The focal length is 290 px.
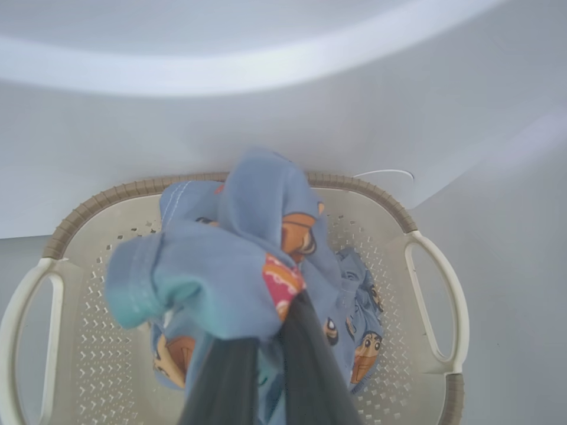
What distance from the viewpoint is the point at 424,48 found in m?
0.161

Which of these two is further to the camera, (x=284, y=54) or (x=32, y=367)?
(x=32, y=367)

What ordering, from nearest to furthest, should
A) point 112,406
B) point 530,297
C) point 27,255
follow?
point 112,406 < point 27,255 < point 530,297

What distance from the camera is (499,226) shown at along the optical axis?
0.448m

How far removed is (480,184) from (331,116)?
40.2 cm

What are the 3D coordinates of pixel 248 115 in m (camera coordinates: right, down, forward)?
(-0.022, -0.063, 0.190)

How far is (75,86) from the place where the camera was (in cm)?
15.2

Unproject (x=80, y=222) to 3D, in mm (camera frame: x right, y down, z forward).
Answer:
(-152, 7, 211)

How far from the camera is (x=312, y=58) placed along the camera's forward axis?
16.4cm

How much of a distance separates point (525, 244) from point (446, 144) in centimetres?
31.6

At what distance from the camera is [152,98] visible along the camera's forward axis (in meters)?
0.165

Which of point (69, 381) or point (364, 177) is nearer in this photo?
point (69, 381)

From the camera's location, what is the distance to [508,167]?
1.647 feet

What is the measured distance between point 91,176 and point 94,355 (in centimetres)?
14.3

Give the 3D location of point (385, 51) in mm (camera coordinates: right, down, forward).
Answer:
(55, -87, 159)

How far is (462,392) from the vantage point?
7.84 inches

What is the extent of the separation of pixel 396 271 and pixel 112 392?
0.888ft

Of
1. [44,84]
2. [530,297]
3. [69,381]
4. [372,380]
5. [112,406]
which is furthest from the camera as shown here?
[530,297]

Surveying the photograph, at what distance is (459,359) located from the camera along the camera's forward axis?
203 mm

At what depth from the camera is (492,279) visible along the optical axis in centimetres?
40.8

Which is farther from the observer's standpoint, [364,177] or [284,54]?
[364,177]

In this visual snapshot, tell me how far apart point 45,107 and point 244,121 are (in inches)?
4.48

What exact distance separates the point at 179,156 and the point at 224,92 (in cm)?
7.0
